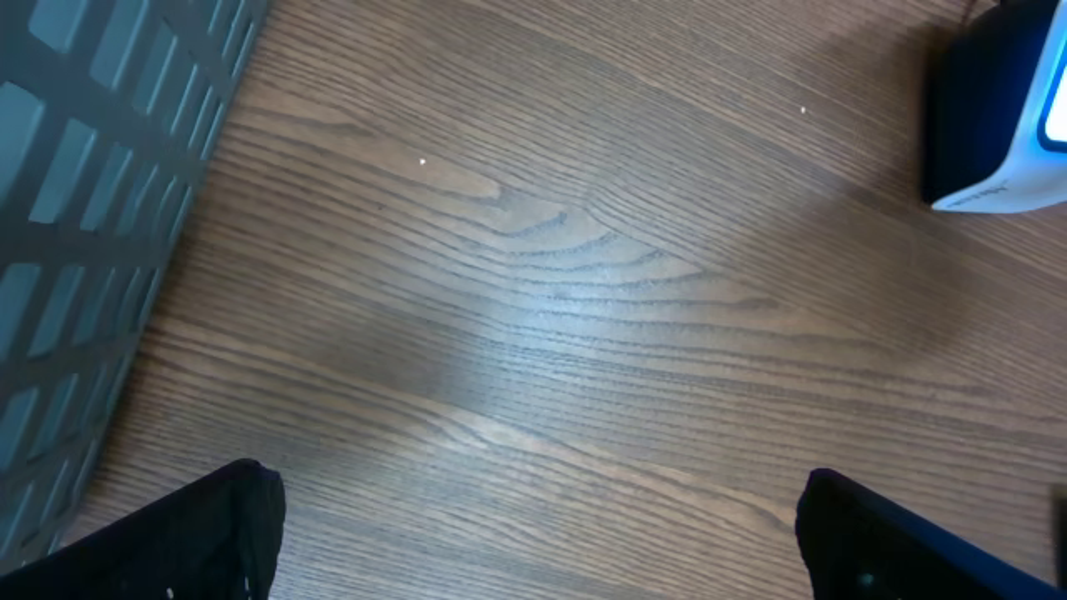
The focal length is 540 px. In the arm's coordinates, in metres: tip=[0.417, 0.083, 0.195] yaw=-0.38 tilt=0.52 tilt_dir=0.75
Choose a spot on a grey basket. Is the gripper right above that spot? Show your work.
Grey basket: at (120, 67)
Spot straight below the gripper: (442, 366)
Gap right in the image ≈ -0.092 m
Gap up in the image ≈ 0.093 m
Image right, in the arm's axes = (cos(yaw), sin(yaw)) = (cos(-0.38), sin(-0.38)) = (0.929, -0.371)
Image up, in the arm's axes = (-sin(yaw), cos(yaw)) = (0.371, 0.929)
Move = gap right × image right + gap up × image up = -0.092 × (0.929, -0.371) + 0.093 × (0.371, 0.929) = (-0.051, 0.121) m
Target = tip + move = (0.417, 0.083) + (-0.051, 0.121) = (0.366, 0.204) m
Length of the move = √((-0.051)² + 0.121²) = 0.131 m
Lined up (within 0.02 m)? 0.131 ≥ 0.02, so no
